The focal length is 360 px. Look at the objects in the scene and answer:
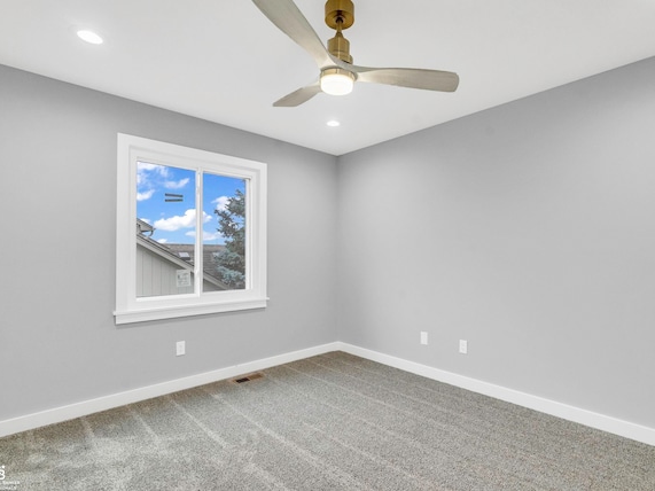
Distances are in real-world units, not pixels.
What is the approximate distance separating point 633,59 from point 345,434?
313 cm

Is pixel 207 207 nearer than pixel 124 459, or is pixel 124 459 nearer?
pixel 124 459

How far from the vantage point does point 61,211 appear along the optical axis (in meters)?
2.72

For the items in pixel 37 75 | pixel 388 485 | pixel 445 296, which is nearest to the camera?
pixel 388 485

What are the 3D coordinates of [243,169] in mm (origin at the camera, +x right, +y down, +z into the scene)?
(-852, -783, 3714)

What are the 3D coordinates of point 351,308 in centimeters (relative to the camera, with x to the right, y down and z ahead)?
(30, 76, 434)

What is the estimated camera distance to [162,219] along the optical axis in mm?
3376

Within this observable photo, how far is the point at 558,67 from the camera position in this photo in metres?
2.36

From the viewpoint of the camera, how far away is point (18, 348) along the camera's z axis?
2.54 m

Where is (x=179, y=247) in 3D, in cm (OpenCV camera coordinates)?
(-141, 2, 348)

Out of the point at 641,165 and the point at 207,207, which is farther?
the point at 207,207

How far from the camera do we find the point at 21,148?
2580 millimetres

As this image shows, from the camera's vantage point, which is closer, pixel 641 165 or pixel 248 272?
pixel 641 165

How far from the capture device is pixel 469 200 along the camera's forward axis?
3.23 meters

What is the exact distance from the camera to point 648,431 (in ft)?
7.26

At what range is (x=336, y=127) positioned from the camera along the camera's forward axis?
11.7ft

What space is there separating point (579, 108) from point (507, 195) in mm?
787

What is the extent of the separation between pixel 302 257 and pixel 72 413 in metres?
2.42

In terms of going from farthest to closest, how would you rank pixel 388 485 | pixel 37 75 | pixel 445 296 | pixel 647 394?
pixel 445 296 > pixel 37 75 > pixel 647 394 > pixel 388 485

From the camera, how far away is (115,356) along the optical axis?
292 centimetres

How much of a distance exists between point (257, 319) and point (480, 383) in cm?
223

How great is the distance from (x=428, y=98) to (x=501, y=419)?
2.54 meters

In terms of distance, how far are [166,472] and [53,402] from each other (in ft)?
4.03
